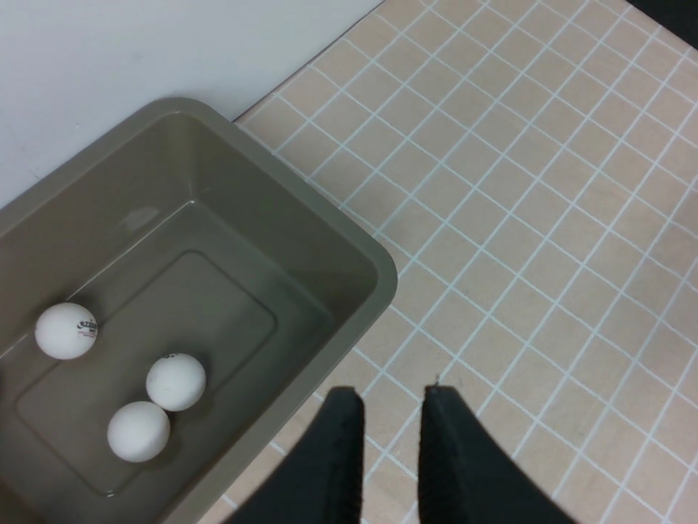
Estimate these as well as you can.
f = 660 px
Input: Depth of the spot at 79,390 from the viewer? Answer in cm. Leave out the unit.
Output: 48.3
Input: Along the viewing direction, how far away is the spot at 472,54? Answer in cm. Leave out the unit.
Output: 66.2
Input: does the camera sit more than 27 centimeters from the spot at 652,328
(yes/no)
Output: yes
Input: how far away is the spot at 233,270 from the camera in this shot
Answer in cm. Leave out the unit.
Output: 53.6
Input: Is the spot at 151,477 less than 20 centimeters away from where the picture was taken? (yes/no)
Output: no
